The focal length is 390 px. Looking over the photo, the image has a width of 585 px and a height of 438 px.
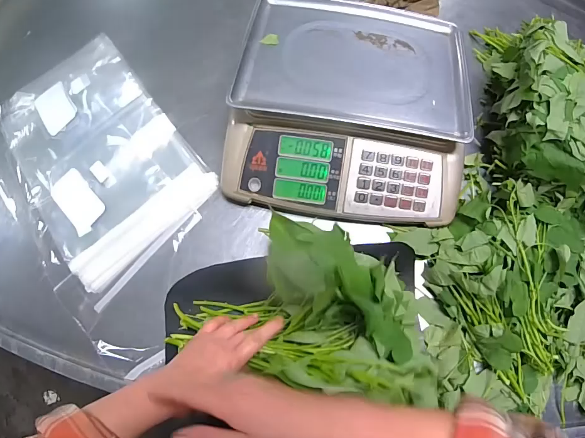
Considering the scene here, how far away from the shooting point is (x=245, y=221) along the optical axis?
549 millimetres

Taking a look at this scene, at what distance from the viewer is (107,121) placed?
57.4 centimetres

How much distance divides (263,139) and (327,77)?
124 mm

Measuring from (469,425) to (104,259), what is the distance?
50.7cm

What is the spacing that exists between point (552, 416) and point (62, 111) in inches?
38.30

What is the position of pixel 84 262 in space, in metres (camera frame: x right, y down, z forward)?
(-0.313, 0.062, 0.517)

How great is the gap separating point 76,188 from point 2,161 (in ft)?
0.701

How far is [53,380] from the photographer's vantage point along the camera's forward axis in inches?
45.94

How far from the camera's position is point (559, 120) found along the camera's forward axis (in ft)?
1.445

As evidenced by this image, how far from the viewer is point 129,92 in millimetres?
583

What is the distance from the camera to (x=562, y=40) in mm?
465

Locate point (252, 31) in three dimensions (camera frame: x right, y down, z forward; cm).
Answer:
(-6.3, -27.7, 52.3)

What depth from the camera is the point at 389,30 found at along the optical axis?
54.5 centimetres

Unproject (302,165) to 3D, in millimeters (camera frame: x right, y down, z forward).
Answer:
(14, -73, 522)

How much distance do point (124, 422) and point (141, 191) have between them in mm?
353

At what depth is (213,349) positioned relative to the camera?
39.1cm

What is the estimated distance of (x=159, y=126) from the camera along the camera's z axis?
0.581m
